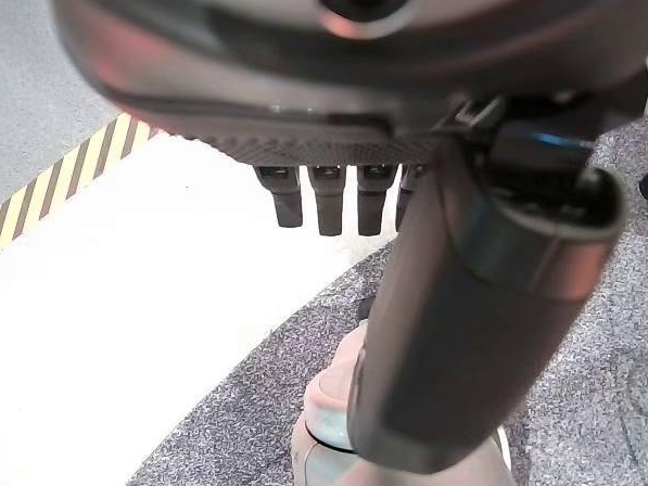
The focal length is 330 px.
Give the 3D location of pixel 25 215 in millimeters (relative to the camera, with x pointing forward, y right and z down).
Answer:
(633, -549, -50)

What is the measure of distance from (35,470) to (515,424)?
0.738m

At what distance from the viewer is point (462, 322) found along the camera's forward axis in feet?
0.200

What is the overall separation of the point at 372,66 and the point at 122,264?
2.106 feet

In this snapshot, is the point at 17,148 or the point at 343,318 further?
the point at 17,148

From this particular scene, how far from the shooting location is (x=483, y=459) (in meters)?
0.127

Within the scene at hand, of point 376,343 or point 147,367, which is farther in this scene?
point 147,367

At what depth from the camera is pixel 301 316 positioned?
0.518 metres

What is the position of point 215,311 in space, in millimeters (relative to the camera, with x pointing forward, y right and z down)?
(540, -175, 112)

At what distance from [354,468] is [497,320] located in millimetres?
104

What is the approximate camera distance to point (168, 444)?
1.656ft

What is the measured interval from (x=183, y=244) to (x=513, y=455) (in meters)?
0.593

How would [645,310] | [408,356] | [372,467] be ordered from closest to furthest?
[408,356]
[372,467]
[645,310]

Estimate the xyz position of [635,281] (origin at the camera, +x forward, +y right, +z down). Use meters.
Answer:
(0.450, 0.449, 0.056)

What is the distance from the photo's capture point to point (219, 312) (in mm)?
539

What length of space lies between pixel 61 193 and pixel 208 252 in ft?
1.043

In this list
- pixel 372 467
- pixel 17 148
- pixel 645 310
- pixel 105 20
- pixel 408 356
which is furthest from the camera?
pixel 17 148

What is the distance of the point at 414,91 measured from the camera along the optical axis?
0.051 meters

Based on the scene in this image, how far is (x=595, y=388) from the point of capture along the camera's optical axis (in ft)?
1.425

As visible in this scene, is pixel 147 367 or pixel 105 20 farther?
pixel 147 367

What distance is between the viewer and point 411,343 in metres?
0.070

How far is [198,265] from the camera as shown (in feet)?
1.838
